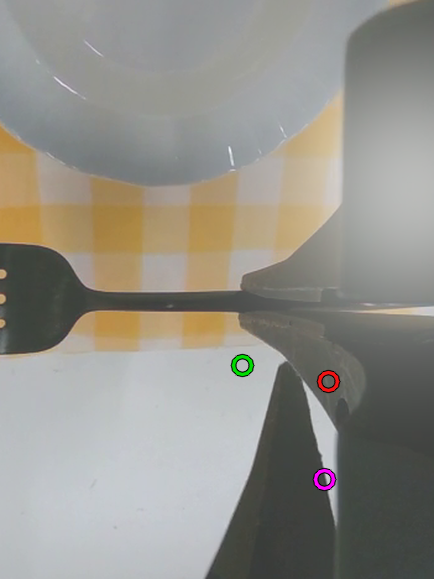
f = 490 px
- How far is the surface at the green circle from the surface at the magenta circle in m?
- 0.164 metres
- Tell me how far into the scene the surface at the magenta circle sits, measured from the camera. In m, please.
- 0.175 metres
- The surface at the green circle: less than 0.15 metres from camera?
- No
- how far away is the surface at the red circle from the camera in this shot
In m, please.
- 0.083 metres
